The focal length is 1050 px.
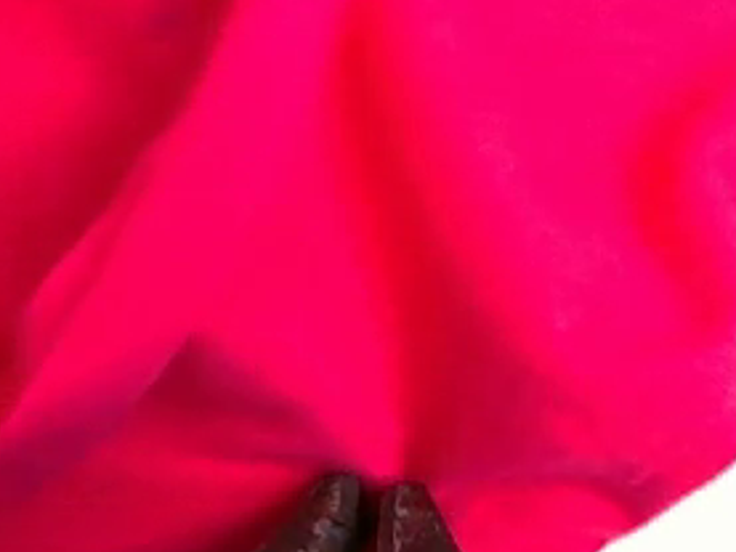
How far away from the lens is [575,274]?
142mm

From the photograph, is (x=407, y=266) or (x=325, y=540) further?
(x=407, y=266)

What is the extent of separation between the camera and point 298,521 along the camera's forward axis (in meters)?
0.119

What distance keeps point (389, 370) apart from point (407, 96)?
36 mm

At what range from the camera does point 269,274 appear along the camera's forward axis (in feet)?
0.456

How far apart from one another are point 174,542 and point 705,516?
0.093 meters

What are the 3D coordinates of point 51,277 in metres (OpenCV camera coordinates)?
(-0.040, 0.000, 0.135)

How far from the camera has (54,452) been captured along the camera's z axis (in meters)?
0.132

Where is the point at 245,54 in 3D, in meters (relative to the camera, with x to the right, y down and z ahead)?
(-0.015, -0.028, 0.137)

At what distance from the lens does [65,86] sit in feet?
0.455

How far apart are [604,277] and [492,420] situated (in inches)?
0.99

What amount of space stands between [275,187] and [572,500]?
0.061 metres

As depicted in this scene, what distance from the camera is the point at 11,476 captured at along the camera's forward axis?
0.132 m

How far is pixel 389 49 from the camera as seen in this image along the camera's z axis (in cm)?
14.1

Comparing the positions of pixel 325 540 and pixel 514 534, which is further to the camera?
pixel 514 534

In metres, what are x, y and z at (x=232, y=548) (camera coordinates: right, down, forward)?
(-0.018, 0.036, 0.137)

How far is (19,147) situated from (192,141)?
2.3 centimetres

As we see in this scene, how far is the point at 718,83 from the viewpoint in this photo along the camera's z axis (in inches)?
5.90

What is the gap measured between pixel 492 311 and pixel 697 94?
1.74 inches

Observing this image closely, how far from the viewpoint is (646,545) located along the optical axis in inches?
6.78
